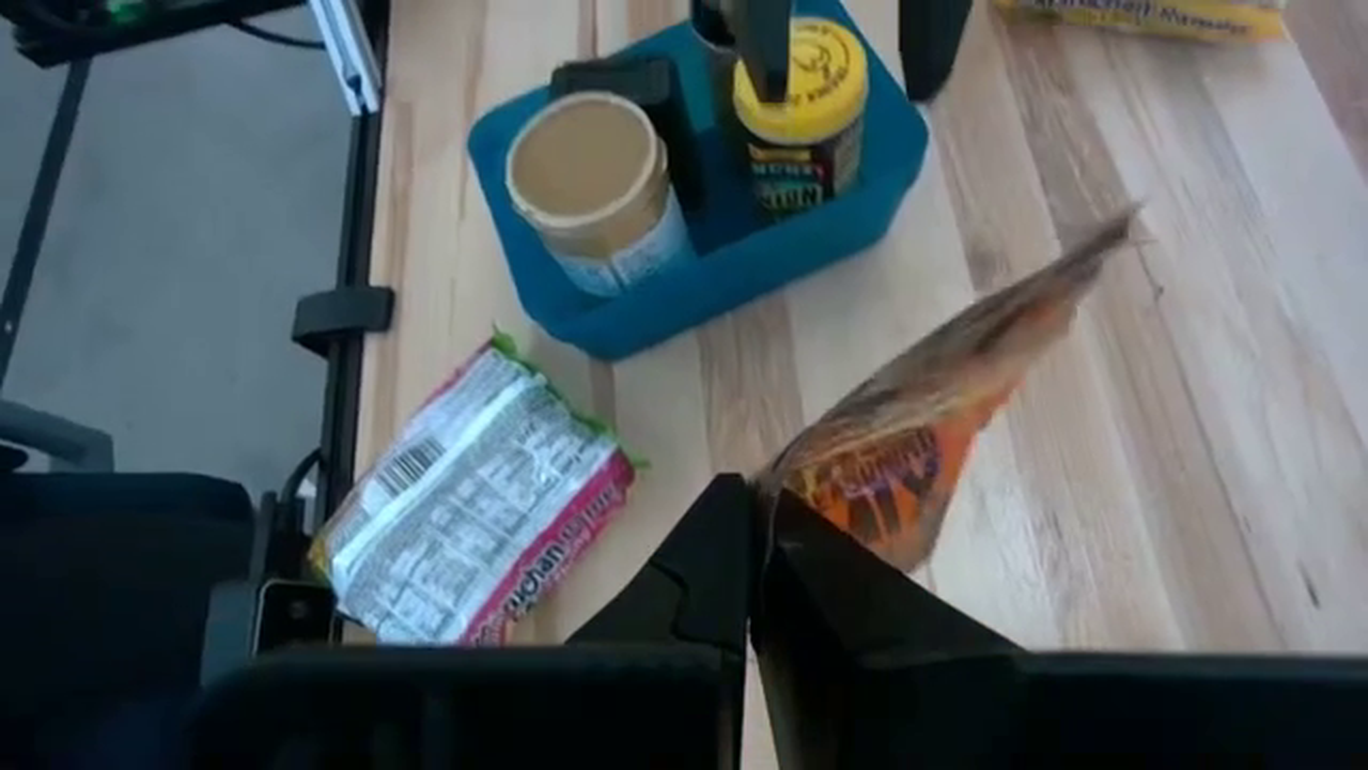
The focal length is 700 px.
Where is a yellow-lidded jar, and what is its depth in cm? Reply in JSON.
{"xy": [804, 131], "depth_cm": 25.4}
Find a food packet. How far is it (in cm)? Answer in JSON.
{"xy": [462, 527], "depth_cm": 28.7}
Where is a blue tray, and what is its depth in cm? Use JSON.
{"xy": [757, 253], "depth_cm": 29.9}
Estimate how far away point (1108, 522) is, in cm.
28.6
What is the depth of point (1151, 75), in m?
0.348
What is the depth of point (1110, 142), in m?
0.340
